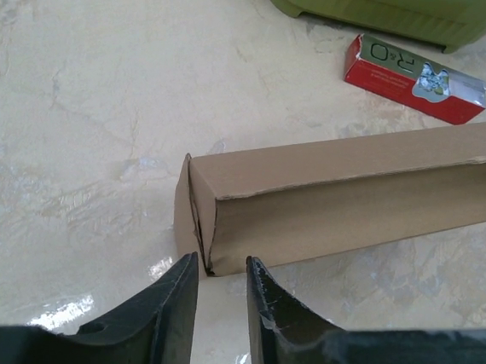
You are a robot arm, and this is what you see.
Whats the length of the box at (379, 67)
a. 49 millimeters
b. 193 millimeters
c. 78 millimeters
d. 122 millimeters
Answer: b
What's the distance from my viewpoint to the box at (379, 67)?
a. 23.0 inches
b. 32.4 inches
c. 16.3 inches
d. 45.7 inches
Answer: c
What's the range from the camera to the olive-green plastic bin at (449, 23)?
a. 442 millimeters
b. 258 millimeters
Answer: a
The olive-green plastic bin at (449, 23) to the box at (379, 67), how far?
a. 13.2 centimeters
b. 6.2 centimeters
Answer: a
